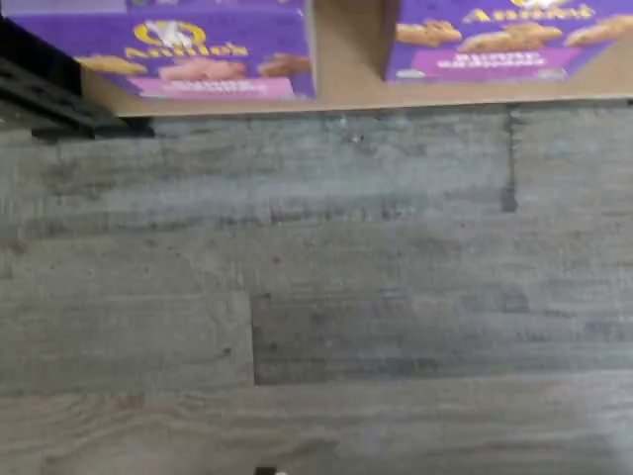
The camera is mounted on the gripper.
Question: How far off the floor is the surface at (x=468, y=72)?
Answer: approximately 10.4cm

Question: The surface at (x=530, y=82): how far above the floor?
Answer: approximately 7.4cm

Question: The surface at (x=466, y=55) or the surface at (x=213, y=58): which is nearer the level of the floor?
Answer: the surface at (x=466, y=55)

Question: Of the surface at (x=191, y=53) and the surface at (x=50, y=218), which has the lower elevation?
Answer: the surface at (x=50, y=218)

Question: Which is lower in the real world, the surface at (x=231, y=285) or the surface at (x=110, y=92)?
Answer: the surface at (x=231, y=285)

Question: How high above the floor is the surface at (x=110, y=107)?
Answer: approximately 7.3cm

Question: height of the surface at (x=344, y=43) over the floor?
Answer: approximately 7.2cm

